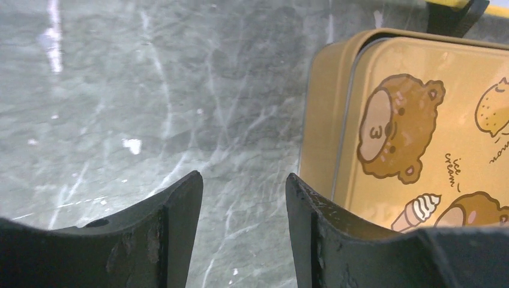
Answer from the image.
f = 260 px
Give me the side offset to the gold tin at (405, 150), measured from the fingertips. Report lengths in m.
About 0.094 m right.
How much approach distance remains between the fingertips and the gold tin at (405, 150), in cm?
Still 1.2 cm.
